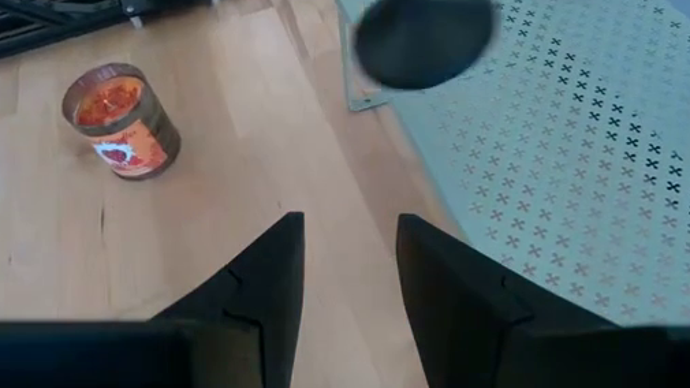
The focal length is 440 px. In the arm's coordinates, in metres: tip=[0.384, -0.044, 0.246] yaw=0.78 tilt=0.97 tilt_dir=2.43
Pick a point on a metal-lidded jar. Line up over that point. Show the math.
Metal-lidded jar: at (111, 105)
Going straight down, the gripper lands at: (370, 386)
Gap right in the image ≈ -0.209 m
Gap up in the image ≈ 0.210 m
Image right, in the arm's axes = (cos(yaw), sin(yaw)) = (cos(0.78), sin(0.78)) = (0.711, 0.703)
Image up, in the arm's axes = (-sin(yaw), cos(yaw)) = (-0.703, 0.711)
Move = gap right * image right + gap up * image up = -0.209 * (0.711, 0.703) + 0.210 * (-0.703, 0.711) = (-0.296, 0.002) m
New position = tip + move = (0.384, -0.044) + (-0.296, 0.002) = (0.088, -0.042) m
Distance to move = sqrt((-0.296)^2 + 0.002^2) = 0.296 m
Lined up before moving (within 0.02 m)? 0.296 >= 0.02, so no
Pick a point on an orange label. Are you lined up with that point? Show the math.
Orange label: at (129, 148)
Going straight down, the gripper lands at: (370, 386)
Gap right in the image ≈ -0.203 m
Gap up in the image ≈ 0.188 m
Image right, in the arm's axes = (cos(yaw), sin(yaw)) = (cos(0.78), sin(0.78)) = (0.711, 0.703)
Image up, in the arm's axes = (-sin(yaw), cos(yaw)) = (-0.703, 0.711)
Move = gap right * image right + gap up * image up = -0.203 * (0.711, 0.703) + 0.188 * (-0.703, 0.711) = (-0.276, -0.009) m
New position = tip + move = (0.384, -0.044) + (-0.276, -0.009) = (0.108, -0.053) m
Distance to move = sqrt((-0.276)^2 + (-0.009)^2) = 0.276 m
Lined up (within 0.02 m)? 0.276 >= 0.02, so no
